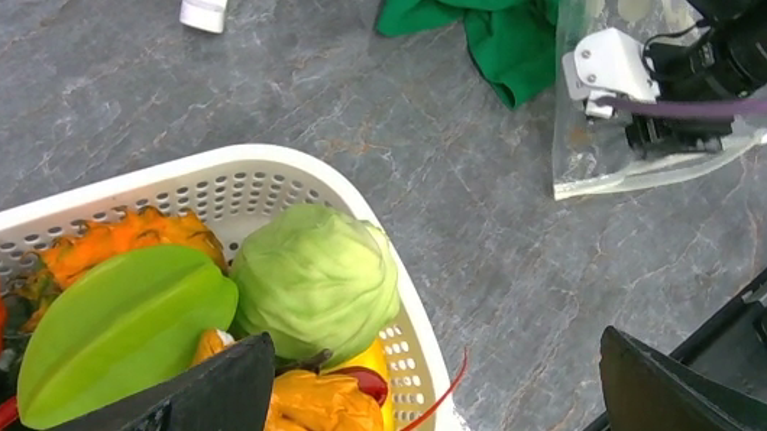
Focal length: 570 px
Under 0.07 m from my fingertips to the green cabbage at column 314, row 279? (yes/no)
no
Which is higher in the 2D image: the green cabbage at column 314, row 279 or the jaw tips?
the green cabbage at column 314, row 279
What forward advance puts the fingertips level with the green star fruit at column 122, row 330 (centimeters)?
4.9 cm
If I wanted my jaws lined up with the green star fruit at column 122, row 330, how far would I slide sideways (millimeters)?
129 mm to the left
